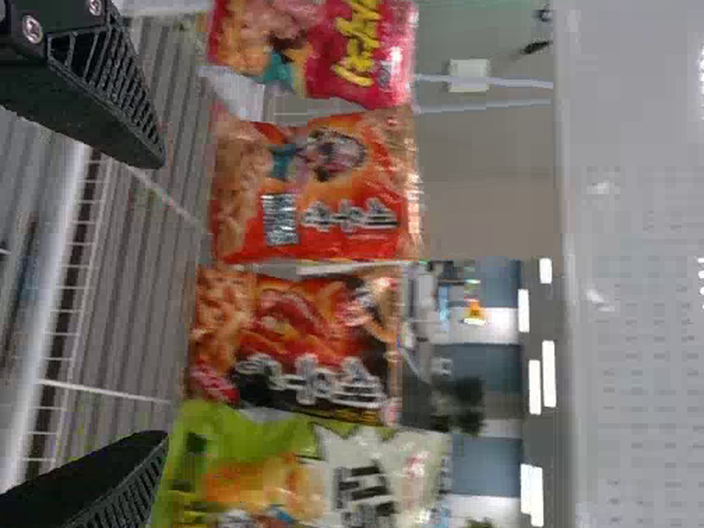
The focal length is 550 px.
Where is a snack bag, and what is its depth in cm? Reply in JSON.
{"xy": [326, 35], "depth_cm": 55.6}
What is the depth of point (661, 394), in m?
0.498
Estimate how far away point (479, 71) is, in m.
1.787
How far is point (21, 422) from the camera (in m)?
0.317
